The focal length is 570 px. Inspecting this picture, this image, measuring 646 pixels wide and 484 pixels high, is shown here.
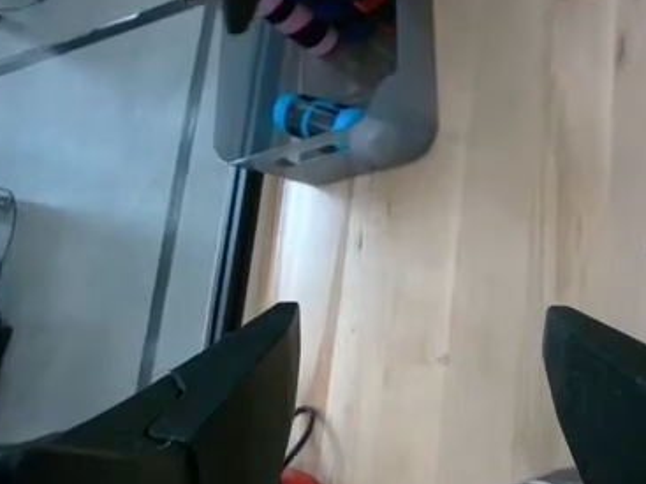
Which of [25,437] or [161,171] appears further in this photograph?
[25,437]

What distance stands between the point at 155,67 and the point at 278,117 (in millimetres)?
2020

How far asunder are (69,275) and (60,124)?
0.766m

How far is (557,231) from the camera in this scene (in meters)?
0.319

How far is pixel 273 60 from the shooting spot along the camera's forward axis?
1.519 ft

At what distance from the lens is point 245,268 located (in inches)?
18.61

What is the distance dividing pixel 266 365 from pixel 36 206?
2.843 metres

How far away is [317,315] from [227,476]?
34.9cm

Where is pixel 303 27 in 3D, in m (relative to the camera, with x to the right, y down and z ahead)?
(-0.014, -0.162, 0.432)

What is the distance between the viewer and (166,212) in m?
2.015

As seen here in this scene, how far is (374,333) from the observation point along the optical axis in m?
0.385

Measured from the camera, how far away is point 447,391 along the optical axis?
0.342m

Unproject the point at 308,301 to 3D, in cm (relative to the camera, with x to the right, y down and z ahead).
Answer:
(-0.9, 4.4, 42.7)

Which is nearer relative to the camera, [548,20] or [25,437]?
[548,20]

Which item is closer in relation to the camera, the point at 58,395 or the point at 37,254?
the point at 58,395

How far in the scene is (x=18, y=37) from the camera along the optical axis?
3.206m

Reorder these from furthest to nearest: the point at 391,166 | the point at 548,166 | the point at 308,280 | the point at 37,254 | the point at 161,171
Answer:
the point at 37,254 > the point at 161,171 > the point at 308,280 > the point at 391,166 > the point at 548,166

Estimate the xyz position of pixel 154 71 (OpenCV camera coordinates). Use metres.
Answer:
(-0.649, -0.662, 2.275)

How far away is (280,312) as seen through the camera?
0.103 meters

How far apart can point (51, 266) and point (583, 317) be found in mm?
2606

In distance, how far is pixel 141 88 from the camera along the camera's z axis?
2.301 meters

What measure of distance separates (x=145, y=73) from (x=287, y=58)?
2.029 meters

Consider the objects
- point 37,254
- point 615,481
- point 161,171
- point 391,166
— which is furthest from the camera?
point 37,254
